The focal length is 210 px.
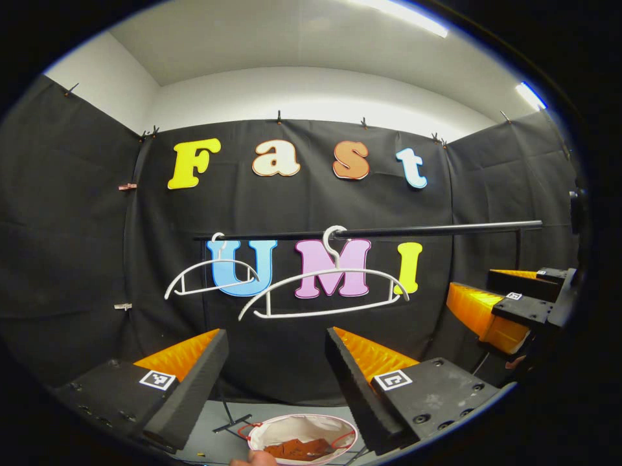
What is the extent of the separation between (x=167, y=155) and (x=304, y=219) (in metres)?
0.89

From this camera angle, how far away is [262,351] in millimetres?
877

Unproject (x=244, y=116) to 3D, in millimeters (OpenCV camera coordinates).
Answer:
(-367, -806, 1022)

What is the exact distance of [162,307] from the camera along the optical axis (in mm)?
805

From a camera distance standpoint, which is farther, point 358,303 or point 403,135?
point 403,135

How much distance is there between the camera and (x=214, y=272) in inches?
34.49

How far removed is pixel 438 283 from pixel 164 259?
4.946 ft

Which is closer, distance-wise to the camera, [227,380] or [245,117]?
[227,380]

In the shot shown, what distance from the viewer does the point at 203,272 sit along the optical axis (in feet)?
2.80

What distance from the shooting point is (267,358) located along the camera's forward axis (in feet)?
2.88

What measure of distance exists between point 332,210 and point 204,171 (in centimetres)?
69.1

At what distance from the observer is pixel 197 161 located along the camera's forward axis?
3.018 ft

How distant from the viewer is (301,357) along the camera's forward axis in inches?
35.68

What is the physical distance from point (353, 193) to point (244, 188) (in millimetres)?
543

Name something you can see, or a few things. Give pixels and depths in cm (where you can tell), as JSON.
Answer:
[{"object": "black rail", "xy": [381, 232], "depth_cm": 36.6}, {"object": "white laundry hamper", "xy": [277, 428]}]

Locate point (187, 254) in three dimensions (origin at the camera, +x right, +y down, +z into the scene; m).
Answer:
(-0.594, 0.116, 0.870)

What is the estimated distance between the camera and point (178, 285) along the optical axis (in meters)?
0.83
